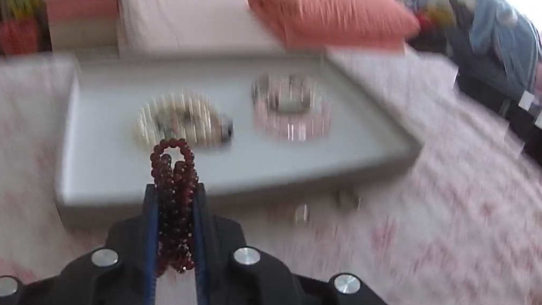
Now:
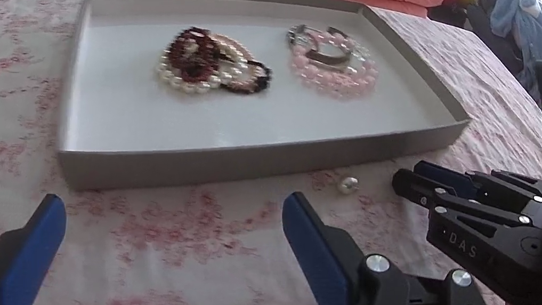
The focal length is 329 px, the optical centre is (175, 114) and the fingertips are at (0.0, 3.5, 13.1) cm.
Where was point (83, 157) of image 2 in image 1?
[77, 203]
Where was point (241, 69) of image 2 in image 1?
[207, 124]
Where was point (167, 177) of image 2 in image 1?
[144, 217]
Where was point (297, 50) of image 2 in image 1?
[259, 102]
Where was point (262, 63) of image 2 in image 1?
[227, 117]
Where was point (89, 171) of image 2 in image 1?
[82, 214]
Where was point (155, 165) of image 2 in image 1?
[133, 207]
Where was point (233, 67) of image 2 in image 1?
[200, 123]
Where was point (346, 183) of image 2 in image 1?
[298, 213]
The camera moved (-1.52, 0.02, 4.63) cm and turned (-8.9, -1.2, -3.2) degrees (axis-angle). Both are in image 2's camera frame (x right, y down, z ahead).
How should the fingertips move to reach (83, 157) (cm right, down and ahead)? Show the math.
Match in image 1: (77, 203)
Lens distortion: too large to triangulate
Estimated depth ~ 15.4 cm
Right of the camera = (x - centre x) * depth / focal length = (83 - 175) * 15.4 / 329 = -4.3 cm
Down from the camera = (y - centre y) * depth / focal length = (157 - 114) * 15.4 / 329 = 2.0 cm
From the fingertips = (right, down, depth) - fingertips = (-4.3, 2.0, 15.4) - (0.0, 3.5, 13.1) = (-4.3, -1.5, 2.3) cm
Would closing now pinch that exact spot? no
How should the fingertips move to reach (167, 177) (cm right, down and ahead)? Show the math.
Match in image 1: (144, 217)
Lens distortion: too large to triangulate
Estimated depth ~ 17.4 cm
Right of the camera = (x - centre x) * depth / focal length = (167 - 175) * 17.4 / 329 = -0.4 cm
Down from the camera = (y - centre y) * depth / focal length = (177 - 114) * 17.4 / 329 = 3.3 cm
From the fingertips = (right, down, depth) - fingertips = (-0.4, 3.3, 17.4) - (0.0, 3.5, 13.1) = (-0.4, -0.2, 4.3) cm
Would closing now pinch that exact spot? no
